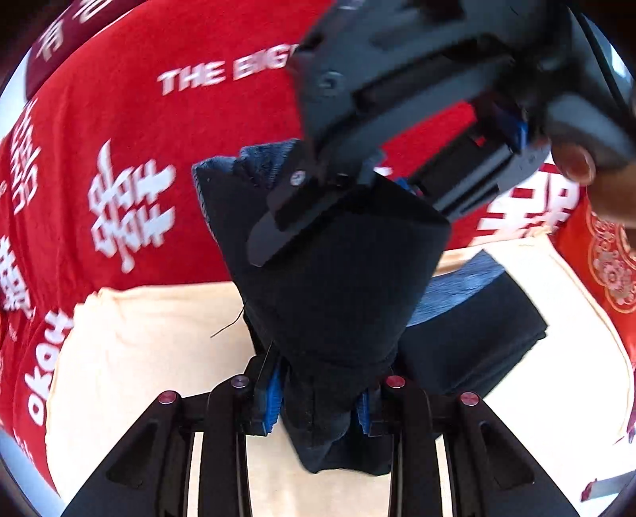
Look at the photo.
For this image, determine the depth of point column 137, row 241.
Somewhere near 331 millimeters.
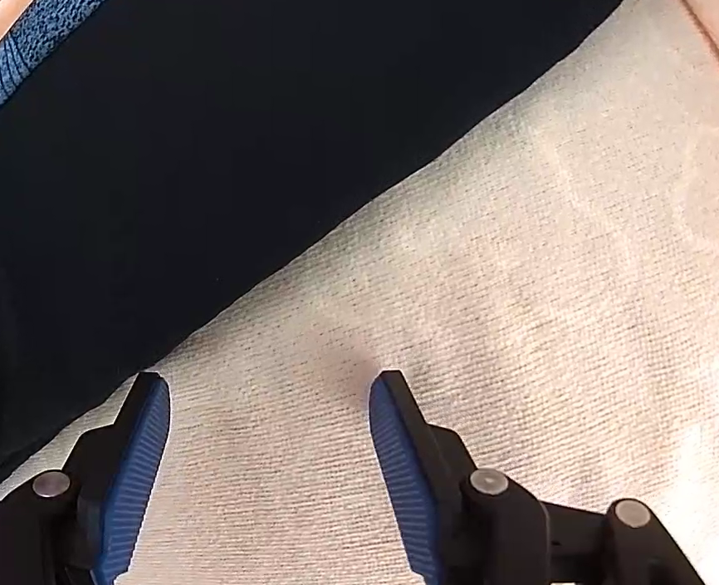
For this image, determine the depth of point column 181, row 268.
Somewhere near 138 millimeters.
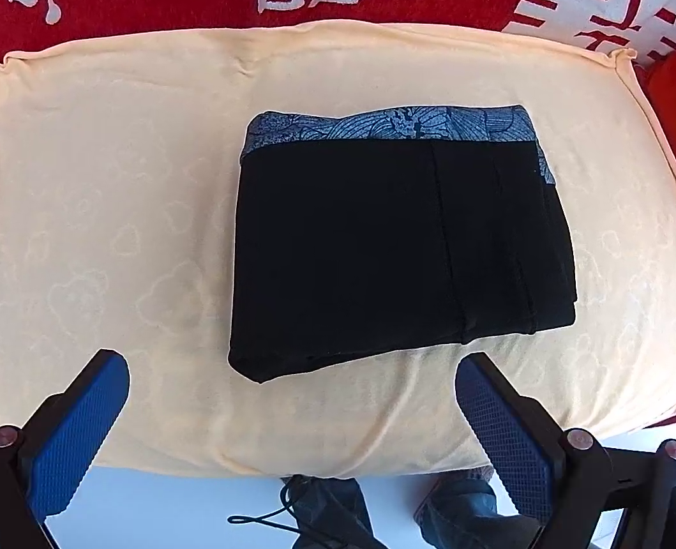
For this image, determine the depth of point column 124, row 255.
Somewhere near 340 millimeters.
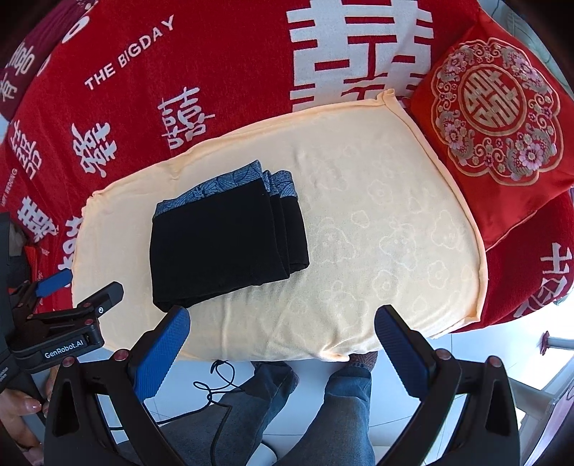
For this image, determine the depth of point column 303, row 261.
Somewhere near 323 millimeters.
